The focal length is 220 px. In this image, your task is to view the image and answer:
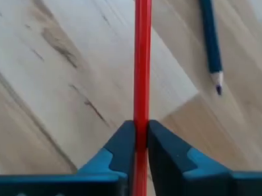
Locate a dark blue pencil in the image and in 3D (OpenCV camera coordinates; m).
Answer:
(209, 34), at (0.045, -0.037, 0.123)

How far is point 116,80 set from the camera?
127 mm

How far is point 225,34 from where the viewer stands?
0.12m

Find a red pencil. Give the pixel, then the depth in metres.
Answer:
(143, 52), 0.100 metres

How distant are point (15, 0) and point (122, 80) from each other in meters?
0.08

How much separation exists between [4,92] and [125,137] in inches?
3.58

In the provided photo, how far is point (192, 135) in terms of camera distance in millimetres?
128

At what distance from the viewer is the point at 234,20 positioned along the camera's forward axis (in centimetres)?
12.4

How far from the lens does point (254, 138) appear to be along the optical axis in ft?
0.42

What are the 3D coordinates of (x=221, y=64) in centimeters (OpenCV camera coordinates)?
(5.2, -1.9, 12.5)

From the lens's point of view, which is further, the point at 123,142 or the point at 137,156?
the point at 137,156

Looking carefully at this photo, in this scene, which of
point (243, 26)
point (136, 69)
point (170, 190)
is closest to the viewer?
point (170, 190)

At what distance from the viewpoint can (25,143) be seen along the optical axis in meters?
0.13

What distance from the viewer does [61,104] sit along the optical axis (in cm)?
12.9

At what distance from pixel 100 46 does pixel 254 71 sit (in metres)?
0.09

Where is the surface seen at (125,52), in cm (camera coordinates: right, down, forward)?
(-0.3, -2.7, 12.6)

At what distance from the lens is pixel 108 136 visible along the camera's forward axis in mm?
129

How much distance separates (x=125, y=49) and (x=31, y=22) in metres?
0.06

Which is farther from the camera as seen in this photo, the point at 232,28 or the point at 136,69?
the point at 232,28
